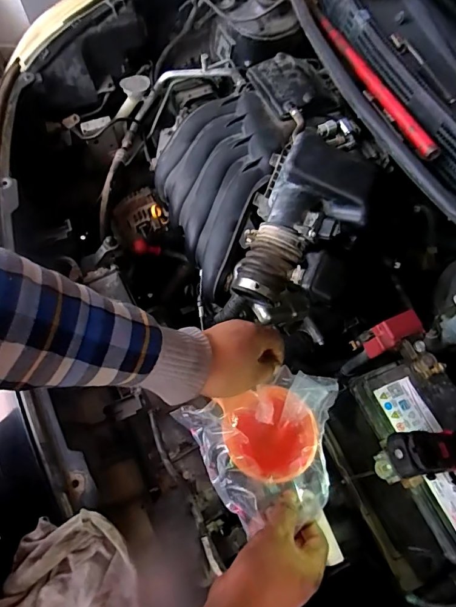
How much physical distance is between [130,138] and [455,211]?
0.68m

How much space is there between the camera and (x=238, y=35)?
2.955 ft

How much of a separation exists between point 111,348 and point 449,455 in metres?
0.36

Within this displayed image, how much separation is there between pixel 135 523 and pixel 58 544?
5.94 inches

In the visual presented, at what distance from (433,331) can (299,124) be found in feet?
1.37

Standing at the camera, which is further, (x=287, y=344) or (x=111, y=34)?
(x=111, y=34)

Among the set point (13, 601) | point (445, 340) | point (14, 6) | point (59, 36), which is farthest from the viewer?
point (14, 6)

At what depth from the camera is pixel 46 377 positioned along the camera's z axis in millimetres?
312

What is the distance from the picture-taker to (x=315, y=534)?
0.42 m

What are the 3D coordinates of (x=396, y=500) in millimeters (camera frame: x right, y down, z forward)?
(229, 269, 554)

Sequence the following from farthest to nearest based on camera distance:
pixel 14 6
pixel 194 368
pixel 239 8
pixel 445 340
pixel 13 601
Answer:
pixel 14 6, pixel 239 8, pixel 445 340, pixel 13 601, pixel 194 368

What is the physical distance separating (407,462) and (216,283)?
1.357 feet

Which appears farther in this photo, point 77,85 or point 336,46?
point 77,85

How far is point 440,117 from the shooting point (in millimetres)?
564

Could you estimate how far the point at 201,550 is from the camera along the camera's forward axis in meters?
0.51

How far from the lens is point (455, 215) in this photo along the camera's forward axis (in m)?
0.52

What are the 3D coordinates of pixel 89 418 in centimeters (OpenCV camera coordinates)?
(-21.4, 17.8, 62.9)

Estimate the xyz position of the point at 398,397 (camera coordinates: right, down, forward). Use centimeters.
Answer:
(22.4, 12.4, 53.3)

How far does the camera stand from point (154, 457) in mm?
592

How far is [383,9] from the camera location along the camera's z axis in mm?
685

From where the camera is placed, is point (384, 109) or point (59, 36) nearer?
point (384, 109)

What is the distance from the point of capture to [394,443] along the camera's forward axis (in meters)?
0.39

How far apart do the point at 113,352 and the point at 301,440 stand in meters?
0.28
